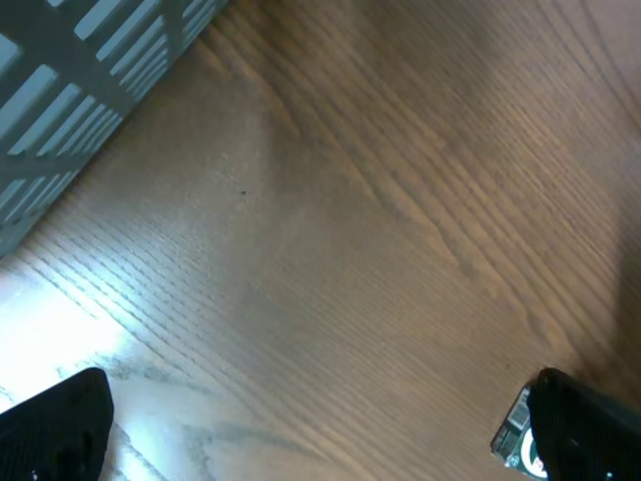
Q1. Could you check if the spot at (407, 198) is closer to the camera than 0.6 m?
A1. Yes.

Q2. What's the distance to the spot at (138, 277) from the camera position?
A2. Around 0.285 m.

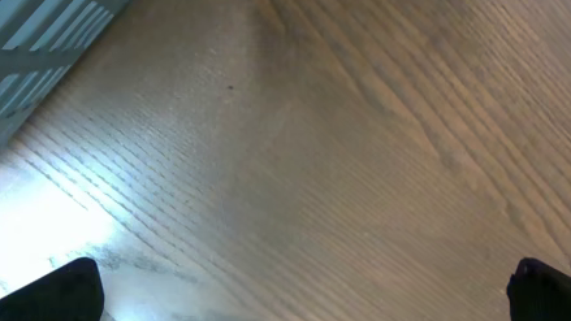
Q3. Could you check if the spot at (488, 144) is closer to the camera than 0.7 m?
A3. Yes.

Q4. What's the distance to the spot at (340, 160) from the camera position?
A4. Around 0.323 m.

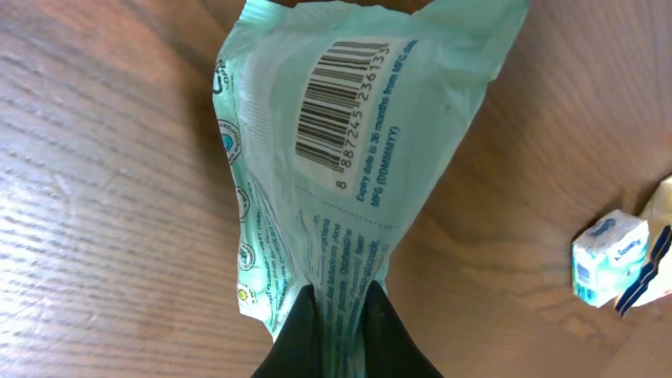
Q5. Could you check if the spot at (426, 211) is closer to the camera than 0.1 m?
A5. No.

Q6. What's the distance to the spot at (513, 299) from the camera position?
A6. Around 0.273 m.

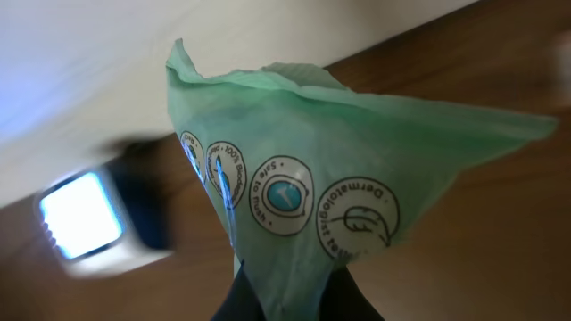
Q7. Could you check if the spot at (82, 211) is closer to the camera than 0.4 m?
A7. Yes.

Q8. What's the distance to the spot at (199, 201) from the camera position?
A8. Around 0.344 m.

